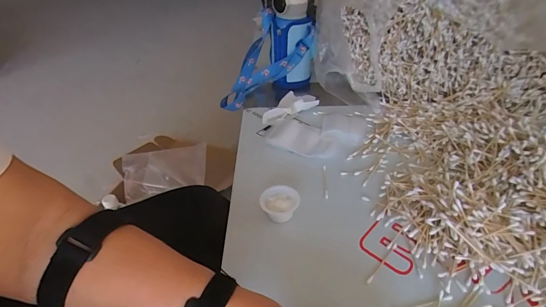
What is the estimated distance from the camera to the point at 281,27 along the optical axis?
2.244ft

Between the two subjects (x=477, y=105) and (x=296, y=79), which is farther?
(x=296, y=79)

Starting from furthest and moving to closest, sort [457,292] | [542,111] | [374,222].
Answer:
[542,111] > [374,222] > [457,292]

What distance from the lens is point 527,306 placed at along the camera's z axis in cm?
32.0

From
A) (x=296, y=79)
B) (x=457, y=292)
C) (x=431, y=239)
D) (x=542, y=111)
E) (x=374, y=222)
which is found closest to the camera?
(x=457, y=292)

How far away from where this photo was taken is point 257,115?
25.74 inches

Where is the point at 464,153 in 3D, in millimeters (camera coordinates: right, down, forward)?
(319, 0, 497)

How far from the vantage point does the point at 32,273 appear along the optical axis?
0.764ft

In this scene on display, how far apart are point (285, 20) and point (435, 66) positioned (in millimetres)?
325

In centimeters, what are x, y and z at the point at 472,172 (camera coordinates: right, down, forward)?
(31.1, 2.9, 46.4)

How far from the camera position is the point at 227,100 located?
758mm

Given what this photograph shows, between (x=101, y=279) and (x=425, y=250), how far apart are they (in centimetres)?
34.7

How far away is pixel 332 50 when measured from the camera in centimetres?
64.9

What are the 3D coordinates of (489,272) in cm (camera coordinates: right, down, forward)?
(26.1, 14.3, 35.6)

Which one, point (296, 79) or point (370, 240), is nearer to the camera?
point (370, 240)

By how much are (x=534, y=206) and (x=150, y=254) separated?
18.70 inches

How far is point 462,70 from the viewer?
0.620 meters

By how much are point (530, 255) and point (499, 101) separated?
35.6cm

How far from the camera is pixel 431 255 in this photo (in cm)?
37.2

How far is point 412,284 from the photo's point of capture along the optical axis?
35.2cm

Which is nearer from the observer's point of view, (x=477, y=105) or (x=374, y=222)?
(x=374, y=222)

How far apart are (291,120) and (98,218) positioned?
404mm

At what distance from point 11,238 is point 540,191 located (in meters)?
0.567
